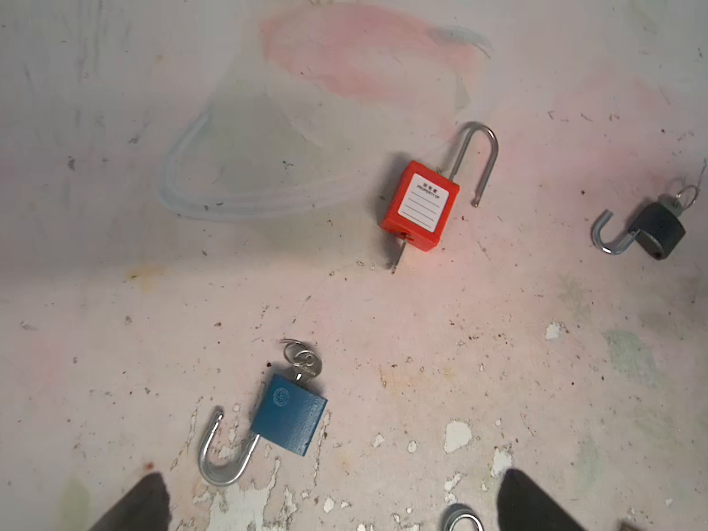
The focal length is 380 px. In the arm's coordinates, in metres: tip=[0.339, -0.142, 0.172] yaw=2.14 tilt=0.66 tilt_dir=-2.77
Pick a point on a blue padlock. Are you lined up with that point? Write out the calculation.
Blue padlock: at (291, 422)
Where the gripper would land, going straight down: (288, 401)
Offset right in the picture ~ 0.002 m
Offset up in the picture ~ -0.012 m
Picture right, in the arm's axes = (cos(yaw), sin(yaw)) = (cos(2.14), sin(2.14)) = (-0.539, 0.842)
Picture up, in the arm's axes = (-sin(yaw), cos(yaw)) = (-0.842, -0.539)
Move = offset right * picture right + offset up * picture up = 0.002 * (-0.539, 0.842) + (-0.012) * (-0.842, -0.539) = (0.009, 0.008) m
Goal = tip + move = (0.339, -0.142) + (0.009, 0.008) = (0.348, -0.134) m
Distance to move = sqrt(0.009**2 + 0.008**2) = 0.012 m
Lined up (within 0.02 m)? 0.012 < 0.02, so yes
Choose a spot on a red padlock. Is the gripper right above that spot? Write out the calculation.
Red padlock: at (417, 204)
Where the gripper would land, going straight down: (288, 401)
Offset right in the picture ~ 0.085 m
Offset up in the picture ~ 0.118 m
Picture right, in the arm's axes = (cos(yaw), sin(yaw)) = (cos(2.14), sin(2.14)) = (-0.539, 0.842)
Picture up, in the arm's axes = (-sin(yaw), cos(yaw)) = (-0.842, -0.539)
Move = offset right * picture right + offset up * picture up = 0.085 * (-0.539, 0.842) + 0.118 * (-0.842, -0.539) = (-0.145, 0.008) m
Goal = tip + move = (0.339, -0.142) + (-0.145, 0.008) = (0.194, -0.134) m
Distance to move = sqrt((-0.145)**2 + 0.008**2) = 0.145 m
Lined up (within 0.02 m)? 0.145 >= 0.02, so no
